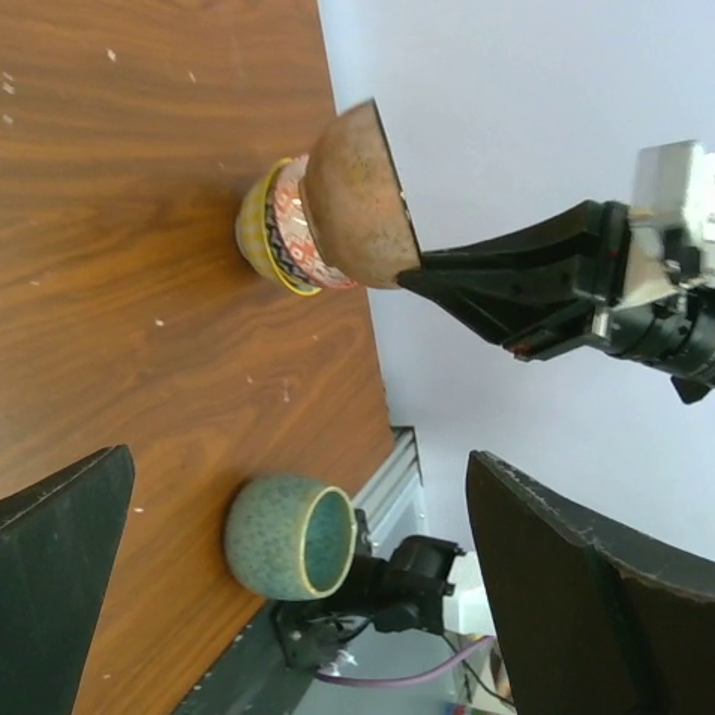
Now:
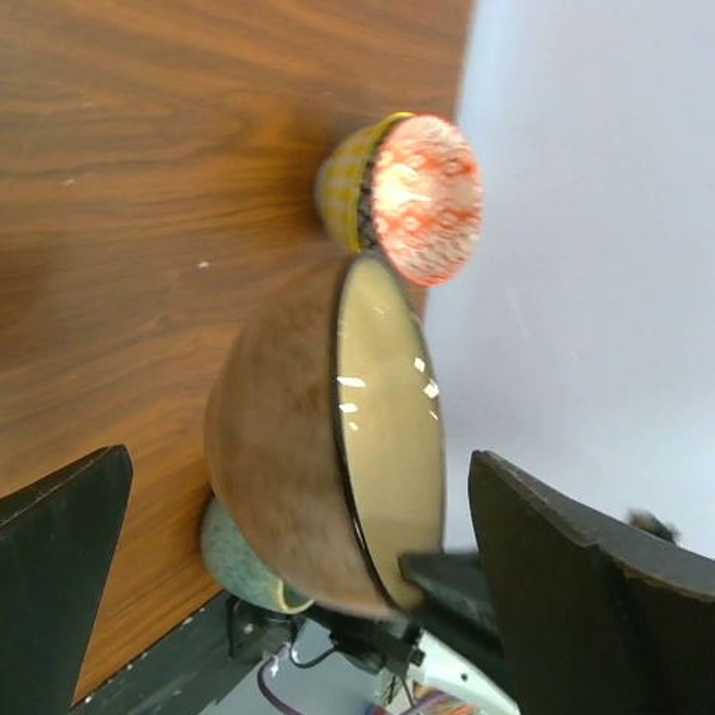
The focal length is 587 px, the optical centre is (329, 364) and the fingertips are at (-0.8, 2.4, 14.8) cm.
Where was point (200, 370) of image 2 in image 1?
[183, 411]
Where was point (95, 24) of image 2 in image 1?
[22, 164]
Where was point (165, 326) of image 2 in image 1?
[142, 379]
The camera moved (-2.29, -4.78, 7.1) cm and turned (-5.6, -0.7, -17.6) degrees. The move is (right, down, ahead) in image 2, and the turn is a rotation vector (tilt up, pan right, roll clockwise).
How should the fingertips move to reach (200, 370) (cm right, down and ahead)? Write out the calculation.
In image 1: (183, 411)
Lens distortion: small
Without the rotation = (183, 411) rotated by (5.6, 0.7, 17.6) degrees = (192, 309)
Parallax in y = 309 - 370 = -61 px
Pixels from centre = 309 - 364 = -55 px
Depth = (focal length * move down - pixels from centre * move ahead) / parallax = (587 * (-4.78) - (-55) * 7.1) / (-61) = (-2805.86 - (-390.5)) / (-61) = -2415.36 / (-61) = 39.6 cm
Right of the camera = (x - centre x) * depth / focal length = (200 - 329) * 39.6 / 587 = -8.7 cm
Down from the camera = (y - centre y) * depth / focal length = (370 - 364) * 39.6 / 587 = 0.4 cm
From the fingertips = (right, down, depth) - fingertips = (-8.7, 0.4, 39.6) - (-0.8, 2.4, 14.8) = (-7.9, -2.0, 24.8) cm
Between the fingers? no
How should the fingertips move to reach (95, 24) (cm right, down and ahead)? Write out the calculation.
In image 1: (22, 164)
Lens distortion: small, but there's too little parallax to triangulate reliably
Estimated depth ~ 26.9 cm
Right of the camera ~ -10.9 cm
Down from the camera ~ -15.8 cm
From the fingertips = (right, down, depth) - fingertips = (-10.9, -15.8, 26.9) - (-0.8, 2.4, 14.8) = (-10.1, -18.2, 12.1) cm
Between the fingers? no
